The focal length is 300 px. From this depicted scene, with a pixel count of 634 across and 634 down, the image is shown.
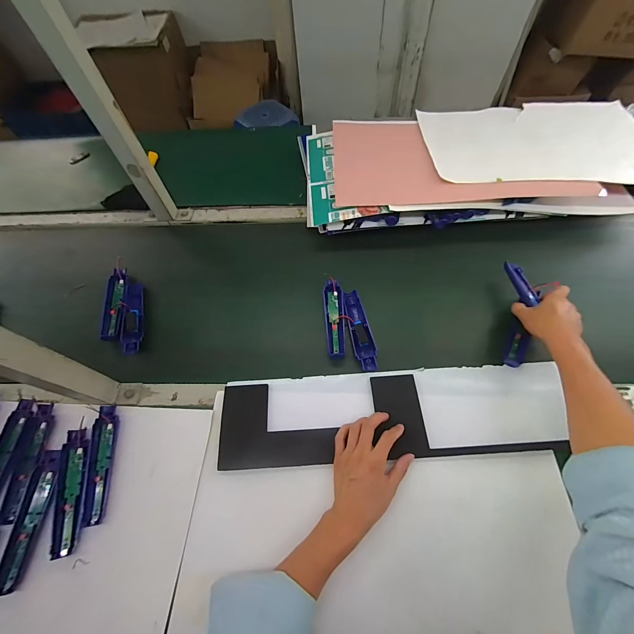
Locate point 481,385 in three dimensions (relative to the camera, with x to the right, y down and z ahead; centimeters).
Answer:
(28.2, 11.8, 51.7)

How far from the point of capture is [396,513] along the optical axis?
0.472m

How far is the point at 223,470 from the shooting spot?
468mm

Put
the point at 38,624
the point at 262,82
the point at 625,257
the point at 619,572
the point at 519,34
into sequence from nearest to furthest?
the point at 619,572
the point at 38,624
the point at 625,257
the point at 519,34
the point at 262,82

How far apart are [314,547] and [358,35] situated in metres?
2.164

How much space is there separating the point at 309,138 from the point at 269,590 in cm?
95.2

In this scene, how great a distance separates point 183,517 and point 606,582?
1.557 ft

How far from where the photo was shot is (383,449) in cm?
42.7

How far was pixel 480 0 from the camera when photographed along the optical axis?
1.406 m

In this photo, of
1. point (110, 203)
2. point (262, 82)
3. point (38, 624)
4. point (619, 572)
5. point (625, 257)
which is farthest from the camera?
point (262, 82)

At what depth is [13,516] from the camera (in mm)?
446

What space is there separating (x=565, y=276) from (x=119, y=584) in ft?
3.431

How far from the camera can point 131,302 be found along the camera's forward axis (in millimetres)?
618

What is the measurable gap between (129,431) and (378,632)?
0.462m

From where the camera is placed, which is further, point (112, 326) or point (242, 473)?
point (112, 326)

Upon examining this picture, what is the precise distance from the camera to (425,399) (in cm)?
50.4

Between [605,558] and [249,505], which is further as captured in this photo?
[249,505]

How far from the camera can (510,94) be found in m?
1.869

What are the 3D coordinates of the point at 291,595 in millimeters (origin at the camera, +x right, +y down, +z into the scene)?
(-30, 330, 356)

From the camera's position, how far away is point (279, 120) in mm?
1656

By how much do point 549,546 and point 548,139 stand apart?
0.876m

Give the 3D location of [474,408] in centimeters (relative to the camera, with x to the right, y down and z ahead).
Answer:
(26.0, 15.1, 49.7)

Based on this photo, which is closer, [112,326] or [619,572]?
[619,572]
